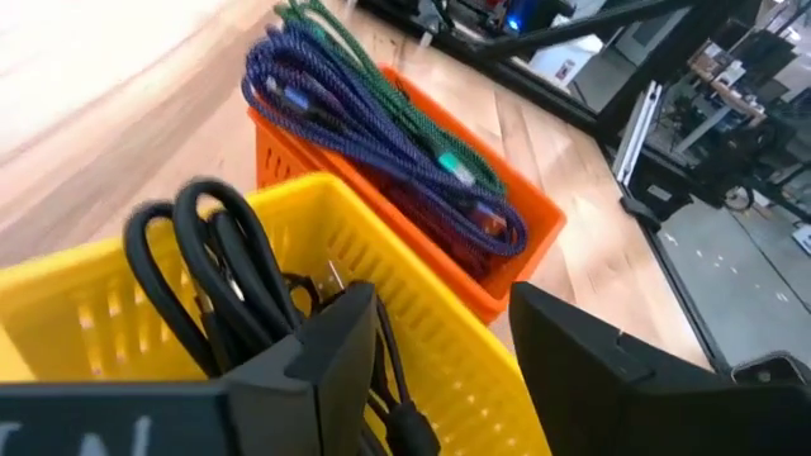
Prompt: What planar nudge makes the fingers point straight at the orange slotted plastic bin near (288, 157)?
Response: left by 2.6 inches, up by 0.9 inches

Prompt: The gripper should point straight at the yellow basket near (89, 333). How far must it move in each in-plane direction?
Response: left by 4.0 inches, down by 0.5 inches

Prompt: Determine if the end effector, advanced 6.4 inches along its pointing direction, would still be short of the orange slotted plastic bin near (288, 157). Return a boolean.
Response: false

